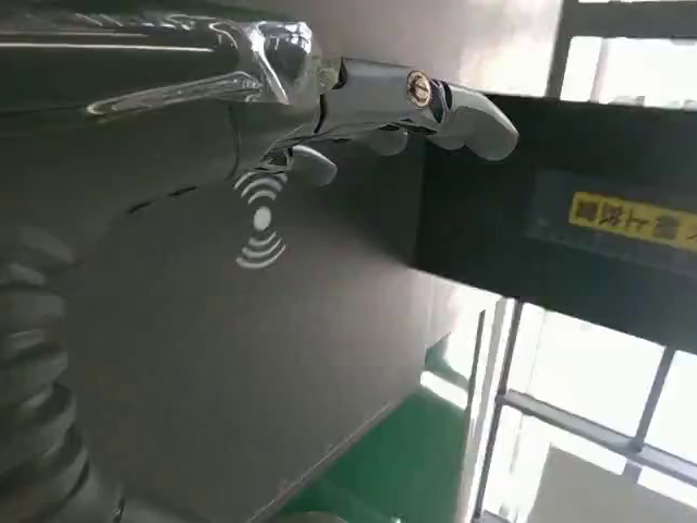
### The surface at <603, 186>: more than 12 cm from the lens or not?
yes

### Which is nearer to us in this shot, the surface at <682, 255> or the surface at <561, 276>?
the surface at <682, 255>

### If I drew a straight line from the surface at <566, 287> to the surface at <682, 255>, how long would it be?
~7.0 cm

### Now find how far the surface at <561, 276> is from the surface at <148, 463>.
~25.6 cm

### how far away is the surface at <609, 267> from the camera in this shot
~27.5 cm

### More than 10 cm between the camera and the surface at <566, 287>?
yes

